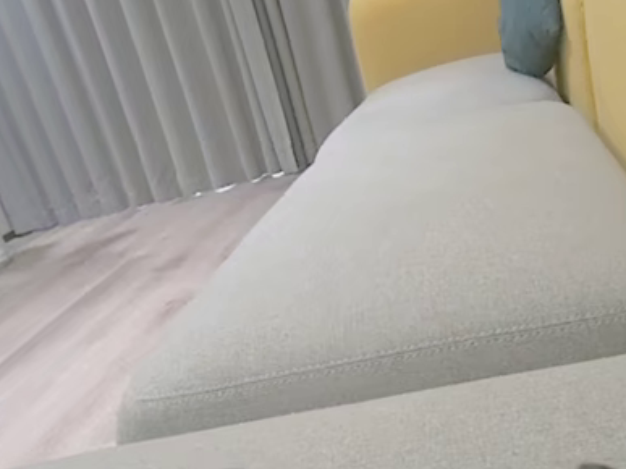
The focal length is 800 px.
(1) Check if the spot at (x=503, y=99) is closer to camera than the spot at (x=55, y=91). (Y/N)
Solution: Y
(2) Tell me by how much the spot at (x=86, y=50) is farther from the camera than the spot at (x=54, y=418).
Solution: approx. 2.41 m
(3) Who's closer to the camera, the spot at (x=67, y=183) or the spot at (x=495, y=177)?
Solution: the spot at (x=495, y=177)
